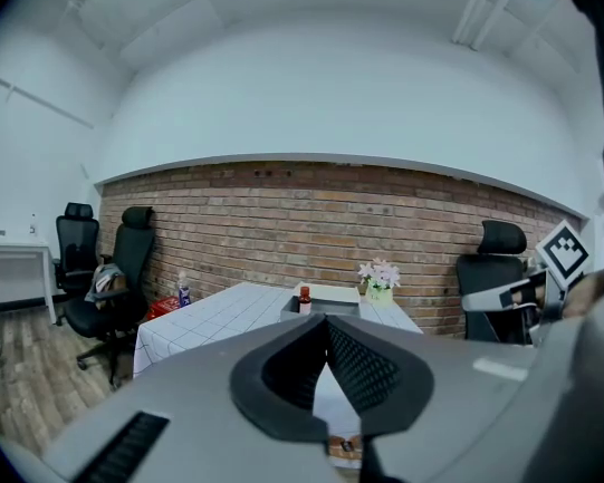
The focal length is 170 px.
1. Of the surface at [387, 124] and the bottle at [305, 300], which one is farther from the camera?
The surface at [387, 124]
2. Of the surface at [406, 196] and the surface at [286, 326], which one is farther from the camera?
The surface at [406, 196]
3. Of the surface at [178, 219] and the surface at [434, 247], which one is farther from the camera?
The surface at [178, 219]
